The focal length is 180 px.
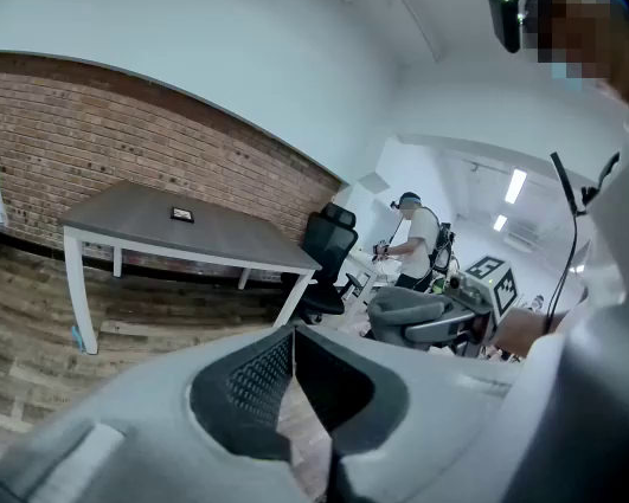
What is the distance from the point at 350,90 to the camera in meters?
1.327

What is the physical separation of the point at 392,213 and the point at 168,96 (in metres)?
2.832

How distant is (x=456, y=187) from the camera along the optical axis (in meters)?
3.707

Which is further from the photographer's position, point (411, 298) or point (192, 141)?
point (192, 141)

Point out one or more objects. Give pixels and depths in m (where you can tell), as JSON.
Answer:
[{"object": "black office chair", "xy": [328, 250], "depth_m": 1.771}, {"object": "red brick wall", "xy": [98, 139]}]

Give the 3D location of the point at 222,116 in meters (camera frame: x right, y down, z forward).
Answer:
(-0.650, -0.974, 0.989)

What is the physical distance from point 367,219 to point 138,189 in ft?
7.526

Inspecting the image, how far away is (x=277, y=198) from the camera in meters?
1.590

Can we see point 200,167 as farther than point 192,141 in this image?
Yes

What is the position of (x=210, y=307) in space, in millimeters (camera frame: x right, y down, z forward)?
(-850, 473, 1312)

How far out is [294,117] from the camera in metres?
1.186

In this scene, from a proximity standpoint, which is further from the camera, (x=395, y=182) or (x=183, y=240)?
(x=395, y=182)

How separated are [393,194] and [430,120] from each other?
3.677 ft

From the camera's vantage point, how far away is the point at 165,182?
3.171 ft

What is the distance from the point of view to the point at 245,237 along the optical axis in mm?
949

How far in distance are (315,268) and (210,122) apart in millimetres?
1253

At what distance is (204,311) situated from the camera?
4.035ft

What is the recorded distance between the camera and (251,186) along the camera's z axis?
1.389m
